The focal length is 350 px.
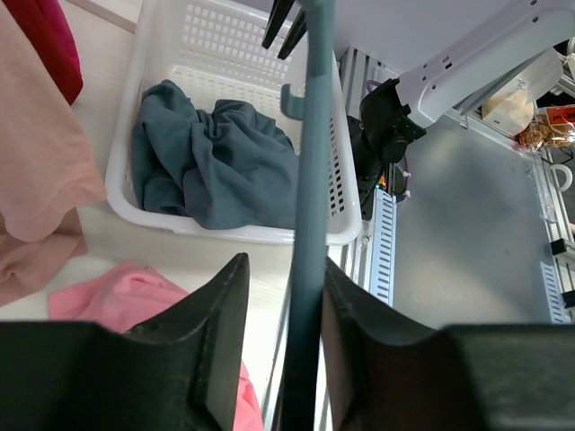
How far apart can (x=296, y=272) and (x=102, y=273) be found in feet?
1.073

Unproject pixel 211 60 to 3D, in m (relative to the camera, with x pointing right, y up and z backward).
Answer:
(-0.118, 0.242, -0.532)

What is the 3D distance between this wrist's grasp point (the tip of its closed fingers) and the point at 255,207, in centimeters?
19.2

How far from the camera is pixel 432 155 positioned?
0.683 metres

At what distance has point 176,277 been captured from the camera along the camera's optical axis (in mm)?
398

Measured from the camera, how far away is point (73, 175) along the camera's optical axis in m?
0.253

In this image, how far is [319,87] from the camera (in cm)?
12.4

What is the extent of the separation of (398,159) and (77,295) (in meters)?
0.425

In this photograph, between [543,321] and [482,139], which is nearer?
[543,321]

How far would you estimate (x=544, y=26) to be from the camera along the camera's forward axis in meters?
0.338

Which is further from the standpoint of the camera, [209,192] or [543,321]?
[543,321]

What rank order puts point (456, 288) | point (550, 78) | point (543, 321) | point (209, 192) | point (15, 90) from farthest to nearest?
point (550, 78), point (543, 321), point (456, 288), point (209, 192), point (15, 90)

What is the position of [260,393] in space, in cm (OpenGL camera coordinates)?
(-3.0, -19.0, -37.9)

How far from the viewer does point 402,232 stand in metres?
0.563

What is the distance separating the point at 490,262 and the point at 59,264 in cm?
64.4

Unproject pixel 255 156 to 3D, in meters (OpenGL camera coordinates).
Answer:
(-0.034, 0.063, -0.356)

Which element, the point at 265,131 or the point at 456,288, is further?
the point at 456,288

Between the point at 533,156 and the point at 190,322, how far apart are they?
39.26 inches

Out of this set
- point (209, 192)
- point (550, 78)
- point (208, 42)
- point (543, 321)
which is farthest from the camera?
point (550, 78)

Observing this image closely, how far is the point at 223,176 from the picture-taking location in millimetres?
314

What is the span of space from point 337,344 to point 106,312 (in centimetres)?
28.2

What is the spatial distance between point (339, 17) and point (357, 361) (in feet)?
2.480

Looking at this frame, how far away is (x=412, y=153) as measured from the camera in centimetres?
66.2

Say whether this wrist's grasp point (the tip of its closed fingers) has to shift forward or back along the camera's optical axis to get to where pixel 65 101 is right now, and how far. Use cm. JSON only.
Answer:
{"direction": "forward", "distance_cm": 7.2}

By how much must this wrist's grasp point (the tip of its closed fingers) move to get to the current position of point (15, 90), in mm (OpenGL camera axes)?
(-141, 87, -32)

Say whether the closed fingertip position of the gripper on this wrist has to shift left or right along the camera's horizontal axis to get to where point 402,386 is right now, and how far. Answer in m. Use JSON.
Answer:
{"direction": "right", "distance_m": 0.019}

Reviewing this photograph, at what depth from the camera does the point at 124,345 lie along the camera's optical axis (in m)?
0.041
